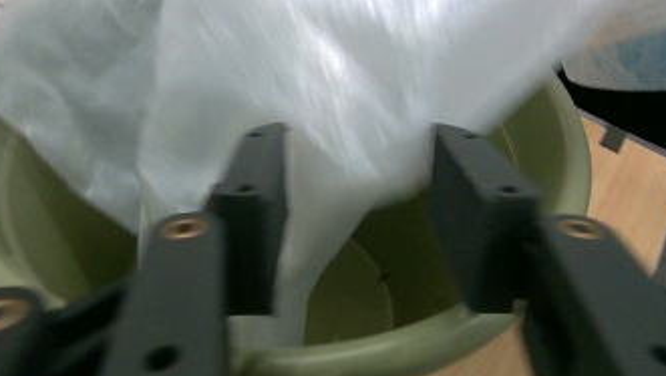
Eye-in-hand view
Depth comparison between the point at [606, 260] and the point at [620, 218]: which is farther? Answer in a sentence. It's the point at [620, 218].
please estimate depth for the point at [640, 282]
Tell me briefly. 2.4 inches.
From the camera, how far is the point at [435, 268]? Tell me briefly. Roughly 10.7 inches from the viewpoint.
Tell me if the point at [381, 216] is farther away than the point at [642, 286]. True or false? true
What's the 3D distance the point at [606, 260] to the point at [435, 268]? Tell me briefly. Roughly 8.3 inches in a straight line.
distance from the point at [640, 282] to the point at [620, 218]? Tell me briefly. 15.7 inches
